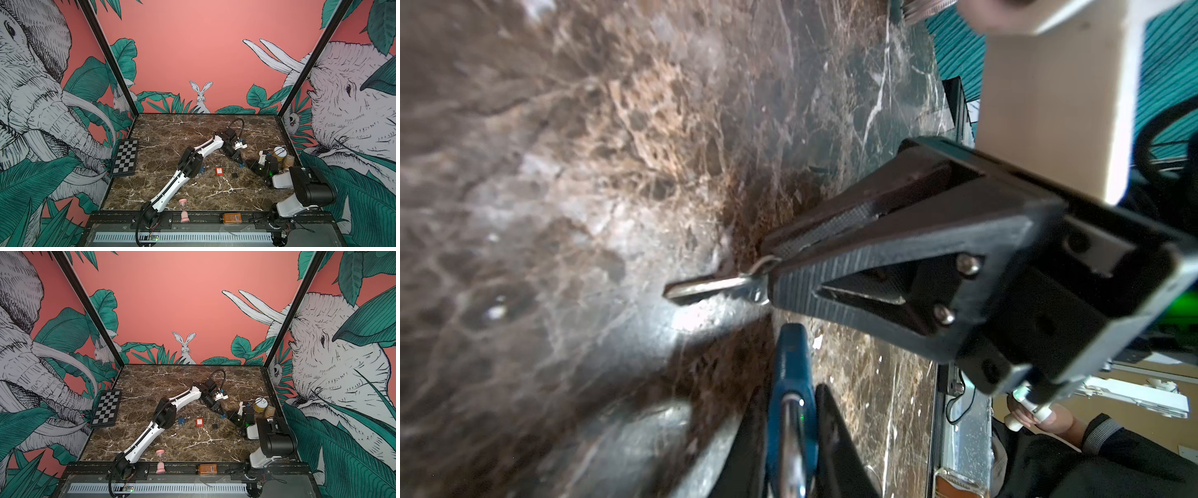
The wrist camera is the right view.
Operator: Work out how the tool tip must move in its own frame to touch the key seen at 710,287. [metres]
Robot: Left by 0.025 metres, up by 0.033 metres and forward by 0.015 metres
